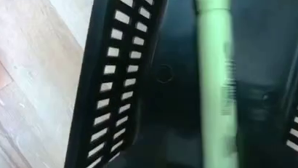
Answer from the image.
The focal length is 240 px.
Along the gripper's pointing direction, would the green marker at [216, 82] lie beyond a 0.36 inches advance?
Yes.
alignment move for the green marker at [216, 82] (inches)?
Needs 0.3 inches right and 0.7 inches up to point at the green marker at [216, 82].
